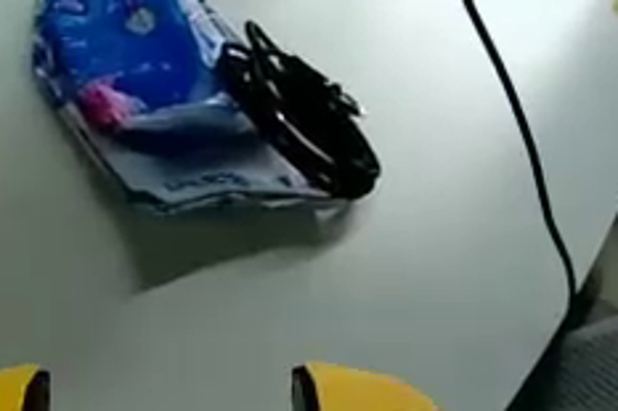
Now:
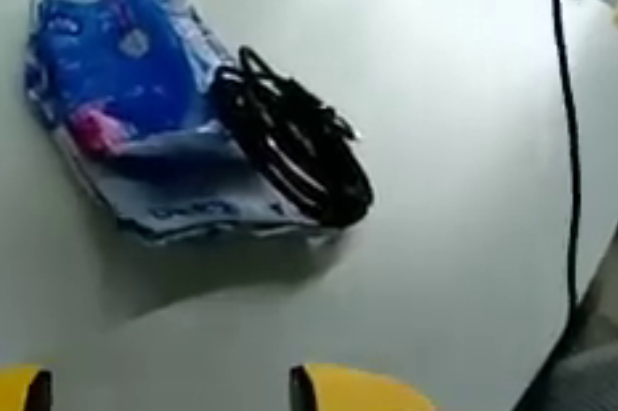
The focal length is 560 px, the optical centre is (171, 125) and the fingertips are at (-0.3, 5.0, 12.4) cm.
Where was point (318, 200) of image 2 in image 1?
[327, 171]
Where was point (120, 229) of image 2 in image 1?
[131, 201]
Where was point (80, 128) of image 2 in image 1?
[89, 103]
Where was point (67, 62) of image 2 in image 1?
[73, 40]
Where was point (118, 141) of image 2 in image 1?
[127, 115]
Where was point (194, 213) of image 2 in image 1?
[205, 184]
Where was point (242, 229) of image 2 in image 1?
[253, 199]
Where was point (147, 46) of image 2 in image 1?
[152, 24]
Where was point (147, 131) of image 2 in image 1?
[155, 105]
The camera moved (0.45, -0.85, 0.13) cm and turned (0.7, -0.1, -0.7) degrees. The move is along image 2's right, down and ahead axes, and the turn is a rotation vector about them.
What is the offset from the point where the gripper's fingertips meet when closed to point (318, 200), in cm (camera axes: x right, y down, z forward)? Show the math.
Same point in image 1: (327, 171)
Lens distortion: small
Without the rotation = (327, 171) rotated by (-0.7, 0.1, 0.7) degrees = (328, 180)
Parallax in y = 180 - 200 = -20 px
Pixels from centre = 180 - 125 = 55 px
Depth = (focal length * move down - pixels from centre * move ahead) / parallax = (560 * (-0.85) - 55 * 0.13) / (-20) = (-476 - 7.15) / (-20) = -483.15 / (-20) = 24.2 cm
Right of the camera ~ 6.5 cm
Down from the camera ~ 3.3 cm
From the fingertips = (right, down, depth) - fingertips = (6.5, 3.3, 24.2) - (-0.3, 5.0, 12.4) = (6.8, -1.7, 11.8) cm
Is that point where the fingertips would close? no
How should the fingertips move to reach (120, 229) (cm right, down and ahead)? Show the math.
Same point in image 1: (131, 201)
Lens distortion: small
Without the rotation = (131, 201) rotated by (-0.7, 0.1, 0.7) degrees = (131, 207)
Parallax in y = 207 - 229 = -22 px
Pixels from centre = 207 - 125 = 82 px
Depth = (focal length * move down - pixels from centre * move ahead) / parallax = (560 * (-0.85) - 82 * 0.13) / (-22) = (-476 - 10.66) / (-22) = -486.66 / (-22) = 22.1 cm
Right of the camera = (x - centre x) * depth / focal length = (120 - 171) * 22.1 / 560 = -2.0 cm
Down from the camera = (y - centre y) * depth / focal length = (229 - 125) * 22.1 / 560 = 4.1 cm
From the fingertips = (right, down, depth) - fingertips = (-2.0, 4.1, 22.1) - (-0.3, 5.0, 12.4) = (-1.7, -0.9, 9.7) cm
Is that point where the fingertips would close? no
